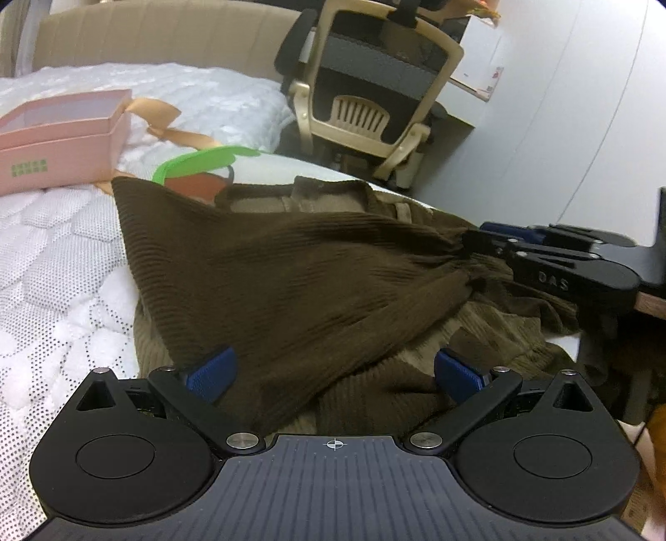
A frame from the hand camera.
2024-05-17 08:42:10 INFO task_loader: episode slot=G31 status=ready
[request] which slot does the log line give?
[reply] The slot is G31.
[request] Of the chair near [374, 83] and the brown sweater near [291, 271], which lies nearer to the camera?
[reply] The brown sweater
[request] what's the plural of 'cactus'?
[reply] It's 'cacti', though 'cactuses' is also accepted.
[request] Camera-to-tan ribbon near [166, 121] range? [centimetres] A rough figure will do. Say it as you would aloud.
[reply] Thirty-five centimetres
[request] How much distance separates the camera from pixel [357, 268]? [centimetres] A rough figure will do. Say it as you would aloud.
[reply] Twenty centimetres
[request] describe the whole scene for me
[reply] A dark brown ribbed garment lies bunched up on a bed with white quilted bedding, with a black gripper with blue tips in the foreground. A pink box and a tan ribbon sit on the left side of the bed, and an office chair stands behind it. Another black device reaches in from the right.
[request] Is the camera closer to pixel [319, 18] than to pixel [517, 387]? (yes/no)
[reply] No
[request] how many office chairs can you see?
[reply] just one
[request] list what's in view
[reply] A bunched-up brown ribbed garment, a bed with white quilted bedding, a pink box, a tan ribbon, a bright green strip, an office chair and black gripper hardware.
